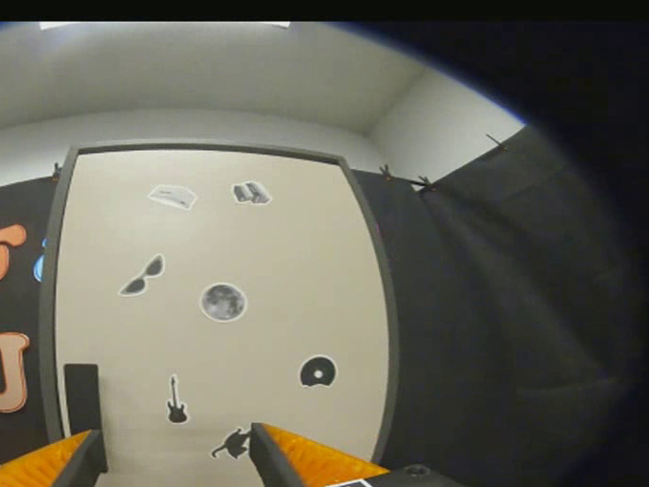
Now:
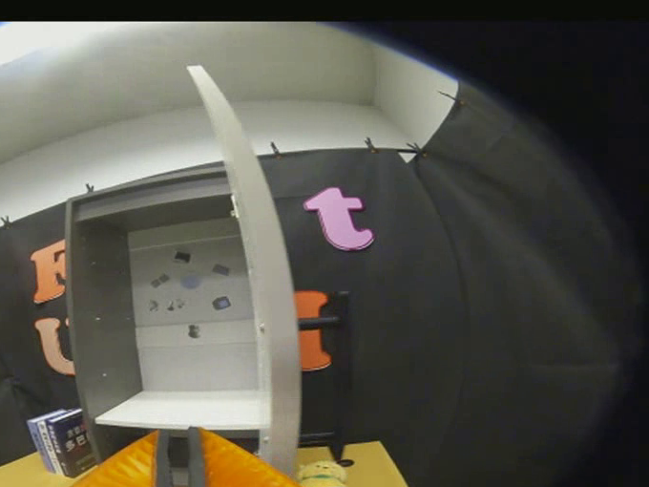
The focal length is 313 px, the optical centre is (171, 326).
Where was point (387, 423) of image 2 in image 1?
hidden
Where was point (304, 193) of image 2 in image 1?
hidden
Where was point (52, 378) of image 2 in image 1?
out of view
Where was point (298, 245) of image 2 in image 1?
hidden
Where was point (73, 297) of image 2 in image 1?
[4, 313]
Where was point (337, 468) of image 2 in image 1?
out of view
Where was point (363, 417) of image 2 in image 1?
hidden
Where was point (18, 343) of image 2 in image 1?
out of view
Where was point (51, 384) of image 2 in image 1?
out of view
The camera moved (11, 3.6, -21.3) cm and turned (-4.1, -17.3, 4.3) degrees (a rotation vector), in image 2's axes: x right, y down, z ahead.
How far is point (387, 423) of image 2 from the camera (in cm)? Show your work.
Match in image 1: hidden, so can't triangulate
Depth ≈ 78.7 cm
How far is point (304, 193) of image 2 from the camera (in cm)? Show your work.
Match in image 1: hidden, so can't triangulate
Depth ≈ 84.6 cm
